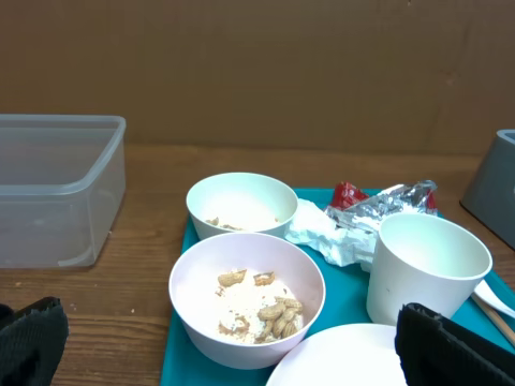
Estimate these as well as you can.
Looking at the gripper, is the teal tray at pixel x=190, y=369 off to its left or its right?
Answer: left
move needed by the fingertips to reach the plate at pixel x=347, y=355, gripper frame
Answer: right 3.3 in, down 5.8 in, forward 4.2 in
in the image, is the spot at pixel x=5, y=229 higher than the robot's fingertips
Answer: yes
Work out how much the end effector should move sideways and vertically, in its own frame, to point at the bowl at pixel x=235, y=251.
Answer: right 0.1 in, down 4.6 in
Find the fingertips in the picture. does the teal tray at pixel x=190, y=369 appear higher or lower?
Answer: lower
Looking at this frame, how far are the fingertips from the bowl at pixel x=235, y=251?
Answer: around 8.9 in
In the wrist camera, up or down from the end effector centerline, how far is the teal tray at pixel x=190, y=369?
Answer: down 6.1 in
